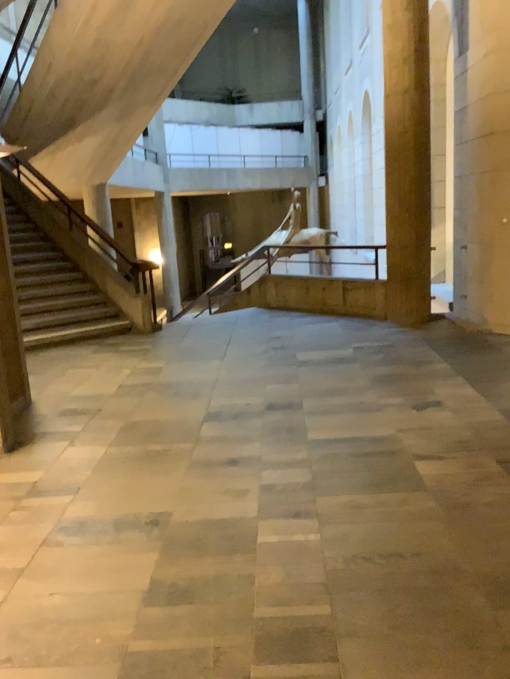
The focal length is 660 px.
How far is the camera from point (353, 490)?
3.51m

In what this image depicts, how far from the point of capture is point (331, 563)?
282cm

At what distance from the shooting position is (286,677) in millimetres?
2169

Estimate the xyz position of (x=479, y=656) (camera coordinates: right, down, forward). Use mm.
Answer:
(757, 1068, 2211)

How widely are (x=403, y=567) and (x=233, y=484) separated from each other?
3.91ft

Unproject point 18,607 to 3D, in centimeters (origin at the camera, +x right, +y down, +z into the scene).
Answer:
(-96, 108, 266)

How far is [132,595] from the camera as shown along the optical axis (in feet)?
8.82

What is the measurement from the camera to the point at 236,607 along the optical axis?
256cm

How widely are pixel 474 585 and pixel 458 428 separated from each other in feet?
5.83

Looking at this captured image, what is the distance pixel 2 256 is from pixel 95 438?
4.54 feet

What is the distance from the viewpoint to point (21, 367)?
15.4 ft

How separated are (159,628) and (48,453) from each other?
6.96 ft

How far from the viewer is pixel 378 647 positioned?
7.51 feet

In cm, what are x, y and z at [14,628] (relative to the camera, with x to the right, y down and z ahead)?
(-92, 111, 253)

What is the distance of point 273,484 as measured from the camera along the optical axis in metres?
3.65

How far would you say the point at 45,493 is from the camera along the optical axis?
12.2 feet

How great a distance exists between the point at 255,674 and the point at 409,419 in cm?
259
